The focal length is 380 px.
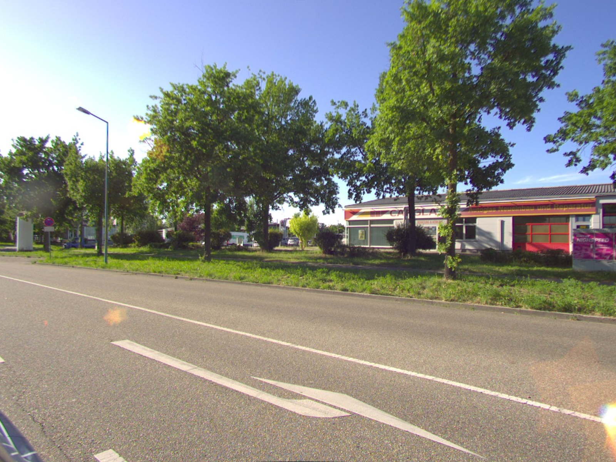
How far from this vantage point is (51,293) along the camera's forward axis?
435 inches

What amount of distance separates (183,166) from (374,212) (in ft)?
71.8

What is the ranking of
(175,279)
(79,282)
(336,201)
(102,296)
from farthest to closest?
(336,201) > (175,279) > (79,282) > (102,296)

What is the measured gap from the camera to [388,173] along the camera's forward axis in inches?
752

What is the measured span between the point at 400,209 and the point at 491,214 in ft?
24.2

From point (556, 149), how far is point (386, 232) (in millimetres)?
9361

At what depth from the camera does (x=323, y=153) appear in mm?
28076

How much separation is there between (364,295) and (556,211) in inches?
877

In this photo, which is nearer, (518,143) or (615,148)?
(518,143)

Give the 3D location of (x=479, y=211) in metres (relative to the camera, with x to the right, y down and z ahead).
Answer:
(13.23, -1.44, 29.89)

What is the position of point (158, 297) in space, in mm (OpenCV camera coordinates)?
(-4092, 1764, 10448)

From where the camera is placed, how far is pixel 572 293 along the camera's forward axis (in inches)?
367

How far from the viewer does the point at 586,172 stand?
1563 centimetres

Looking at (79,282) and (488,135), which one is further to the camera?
(79,282)

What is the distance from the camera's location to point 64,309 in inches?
328

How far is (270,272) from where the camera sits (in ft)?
52.2

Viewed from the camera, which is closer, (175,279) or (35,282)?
(35,282)

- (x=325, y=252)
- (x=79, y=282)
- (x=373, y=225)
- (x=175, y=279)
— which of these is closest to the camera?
(x=79, y=282)

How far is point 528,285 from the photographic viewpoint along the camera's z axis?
1093cm

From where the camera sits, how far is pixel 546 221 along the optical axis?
1080 inches

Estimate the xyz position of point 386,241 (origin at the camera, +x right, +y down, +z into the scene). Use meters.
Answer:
(4.78, 0.62, 23.49)

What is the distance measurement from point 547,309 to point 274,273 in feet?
30.6

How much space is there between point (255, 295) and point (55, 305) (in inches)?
196
